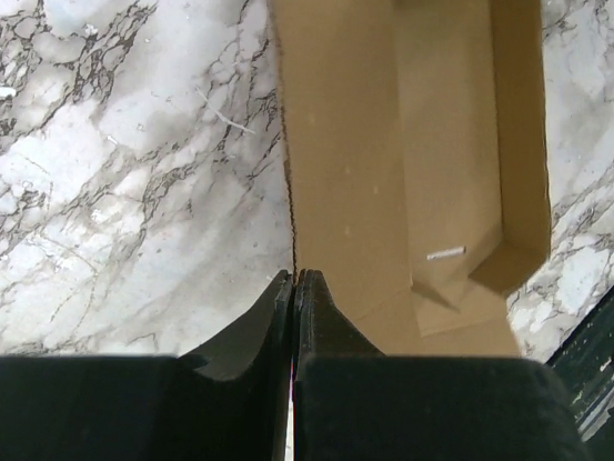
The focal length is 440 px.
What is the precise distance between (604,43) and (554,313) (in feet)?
0.67

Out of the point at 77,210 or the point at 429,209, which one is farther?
the point at 429,209

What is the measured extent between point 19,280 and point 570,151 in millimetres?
376

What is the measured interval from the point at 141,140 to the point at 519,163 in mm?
240

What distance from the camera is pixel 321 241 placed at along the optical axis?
0.604 ft

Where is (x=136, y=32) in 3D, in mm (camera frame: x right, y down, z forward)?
(-95, -110, 243)

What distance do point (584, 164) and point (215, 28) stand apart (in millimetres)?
279

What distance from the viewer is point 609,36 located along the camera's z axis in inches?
11.98

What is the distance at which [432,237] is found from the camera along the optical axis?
30.2 cm

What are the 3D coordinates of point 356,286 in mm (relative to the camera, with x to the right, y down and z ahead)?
(24, 26, 204)

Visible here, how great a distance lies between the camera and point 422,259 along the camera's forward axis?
12.00 inches

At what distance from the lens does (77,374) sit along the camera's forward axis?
3.3cm

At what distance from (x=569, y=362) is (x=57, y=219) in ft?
1.28

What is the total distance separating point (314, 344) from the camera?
83 millimetres

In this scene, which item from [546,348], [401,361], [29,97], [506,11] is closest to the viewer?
[401,361]

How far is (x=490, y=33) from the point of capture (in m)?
0.28

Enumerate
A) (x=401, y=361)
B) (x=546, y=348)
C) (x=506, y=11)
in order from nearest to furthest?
(x=401, y=361), (x=506, y=11), (x=546, y=348)

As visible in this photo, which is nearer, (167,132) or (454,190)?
(167,132)

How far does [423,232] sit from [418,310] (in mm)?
57

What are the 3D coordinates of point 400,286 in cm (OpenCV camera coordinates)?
(4.9, 2.9, 22.6)

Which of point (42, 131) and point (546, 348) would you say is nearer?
point (42, 131)

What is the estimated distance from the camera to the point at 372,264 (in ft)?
0.69

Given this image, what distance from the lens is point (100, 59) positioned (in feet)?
0.79
